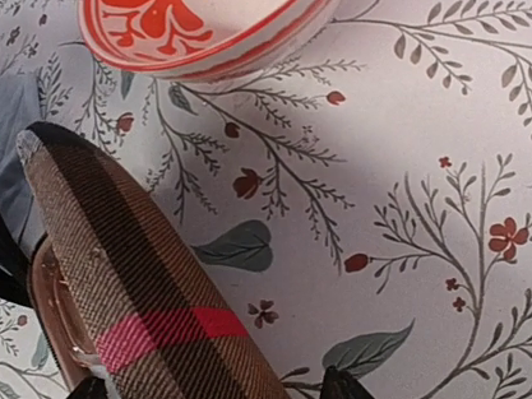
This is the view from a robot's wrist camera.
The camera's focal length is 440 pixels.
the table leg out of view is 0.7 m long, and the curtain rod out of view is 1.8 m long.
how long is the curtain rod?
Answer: 1.8 m
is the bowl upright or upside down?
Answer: upright
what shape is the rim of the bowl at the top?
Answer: the bowl's rim looks round.
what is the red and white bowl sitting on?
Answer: it's sitting on a white cloth printed with flowers and leaves.
How much space is there between your fingertips and the case lid seen at (170,304)? Round it.
Answer: Something like 3 cm.
